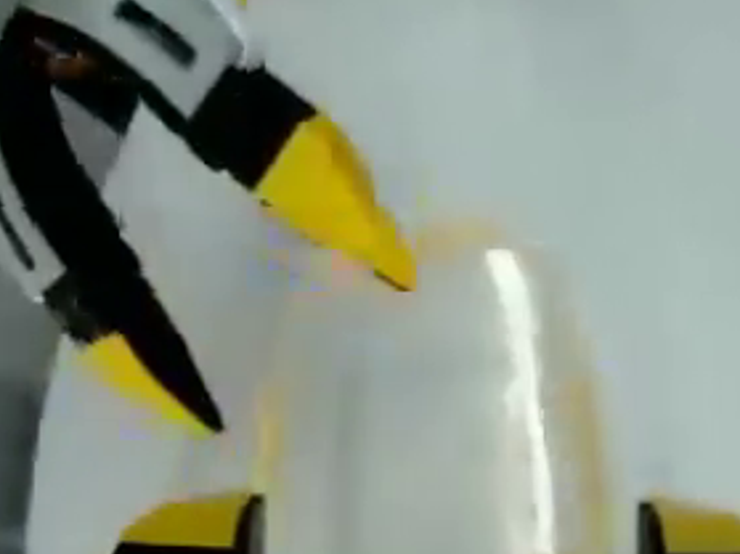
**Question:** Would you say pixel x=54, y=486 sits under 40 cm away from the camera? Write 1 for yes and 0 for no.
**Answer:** 1

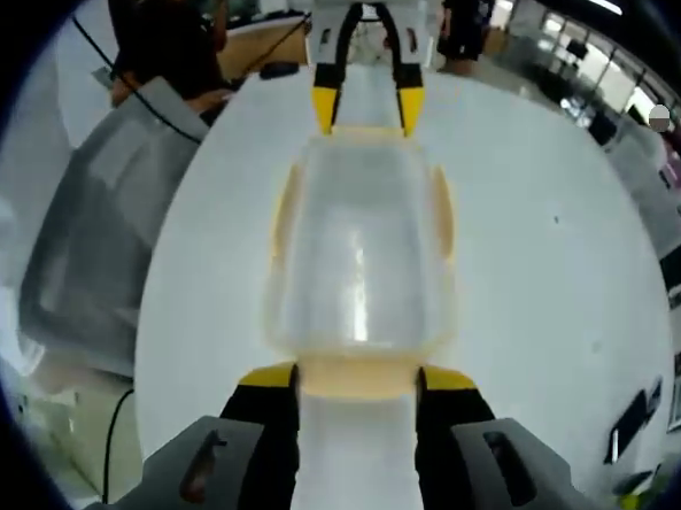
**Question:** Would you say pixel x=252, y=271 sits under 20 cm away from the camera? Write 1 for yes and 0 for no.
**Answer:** 0

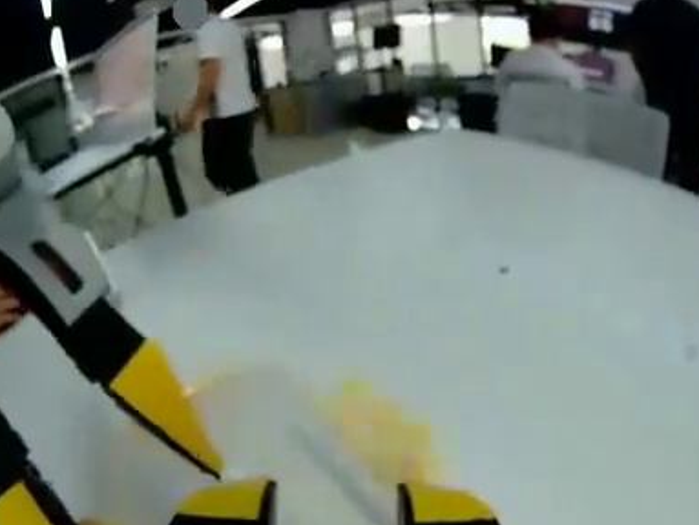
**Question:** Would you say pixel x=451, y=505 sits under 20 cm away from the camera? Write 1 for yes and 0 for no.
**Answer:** 1

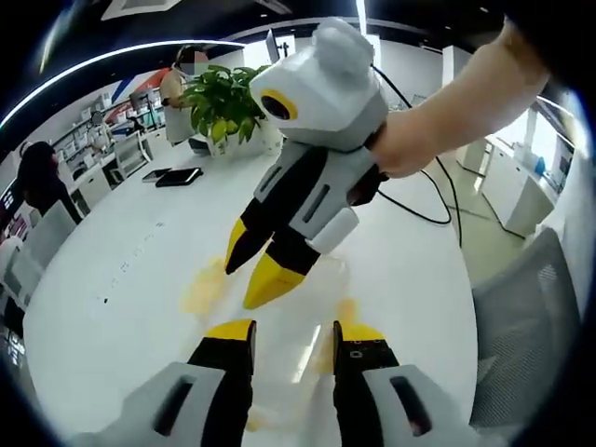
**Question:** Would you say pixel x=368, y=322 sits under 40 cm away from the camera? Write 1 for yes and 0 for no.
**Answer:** 1

